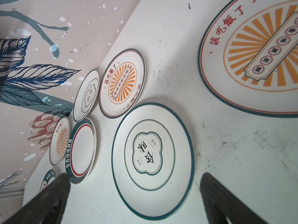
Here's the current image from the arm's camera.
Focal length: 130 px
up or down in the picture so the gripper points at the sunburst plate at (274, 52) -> up
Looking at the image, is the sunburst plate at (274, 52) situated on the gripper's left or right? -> right
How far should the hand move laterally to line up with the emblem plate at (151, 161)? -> right: 3.2 centimetres
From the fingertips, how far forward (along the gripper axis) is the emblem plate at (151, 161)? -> 11.3 centimetres
